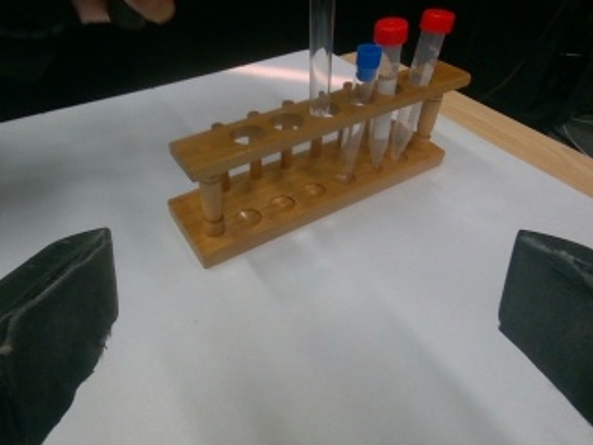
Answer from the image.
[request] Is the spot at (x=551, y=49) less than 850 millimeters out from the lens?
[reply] No
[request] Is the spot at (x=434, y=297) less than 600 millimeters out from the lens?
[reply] Yes
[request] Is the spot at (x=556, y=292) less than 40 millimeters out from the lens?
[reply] No
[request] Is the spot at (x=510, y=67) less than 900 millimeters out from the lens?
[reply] No
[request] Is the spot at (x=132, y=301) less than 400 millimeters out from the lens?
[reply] Yes
